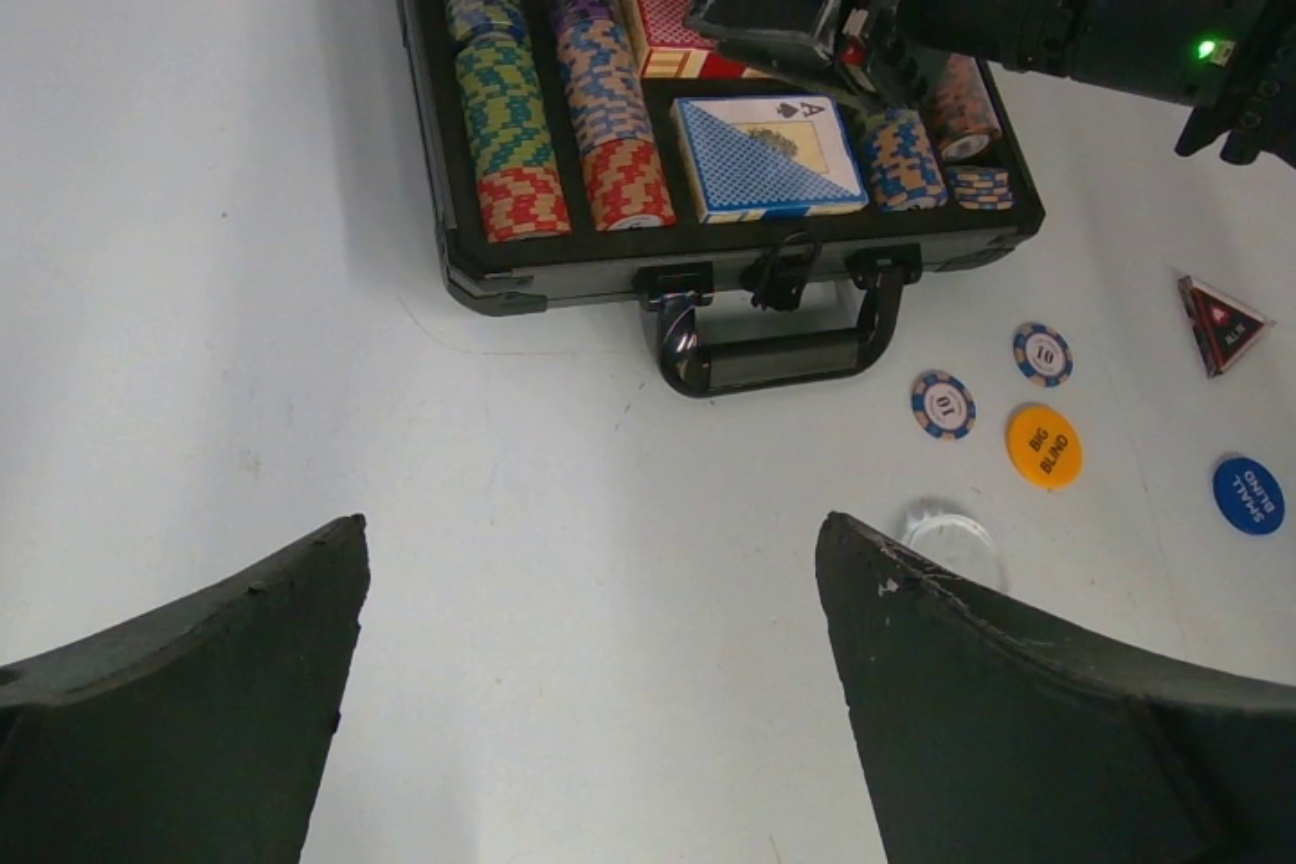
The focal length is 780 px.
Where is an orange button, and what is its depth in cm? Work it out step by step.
Position in the image: (1046, 445)
Edges: (1012, 415), (1075, 478)
Span in pixels = √((1075 − 1012)² + (478 − 415)²) = 89 px
Physical span ≈ 5.3 cm
Distance from the camera = focal length × physical span / span in pixels = 780 × 5.3 / 89 = 46.4 cm
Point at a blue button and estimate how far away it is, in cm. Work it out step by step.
Position in the image: (1248, 494)
Edges: (1216, 464), (1279, 526)
Span in pixels = √((1279 − 1216)² + (526 − 464)²) = 88 px
Physical span ≈ 5.5 cm
Distance from the camera = focal length × physical span / span in pixels = 780 × 5.5 / 88 = 48.8 cm
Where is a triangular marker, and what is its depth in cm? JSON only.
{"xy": [1221, 321], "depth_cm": 50.9}
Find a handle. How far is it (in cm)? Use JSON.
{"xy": [774, 342], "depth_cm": 40.4}
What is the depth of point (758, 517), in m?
0.399
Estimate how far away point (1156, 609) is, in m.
0.440
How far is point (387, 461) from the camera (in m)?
0.364
